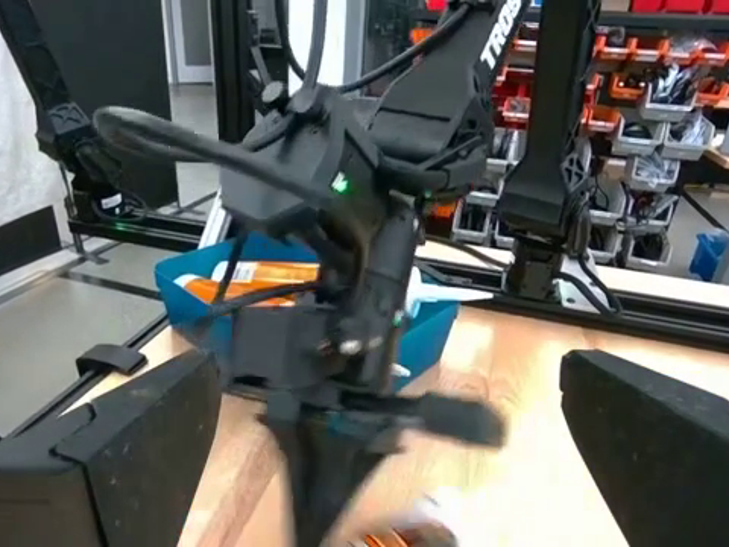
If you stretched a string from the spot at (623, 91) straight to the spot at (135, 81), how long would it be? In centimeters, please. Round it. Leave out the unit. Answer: 223
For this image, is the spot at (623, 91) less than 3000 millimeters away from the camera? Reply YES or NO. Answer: YES.
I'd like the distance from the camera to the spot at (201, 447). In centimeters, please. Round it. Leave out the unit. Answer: 9
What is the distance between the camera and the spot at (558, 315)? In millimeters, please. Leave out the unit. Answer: 546
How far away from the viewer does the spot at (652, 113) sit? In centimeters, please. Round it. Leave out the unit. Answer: 175
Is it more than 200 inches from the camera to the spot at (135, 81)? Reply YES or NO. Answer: NO.
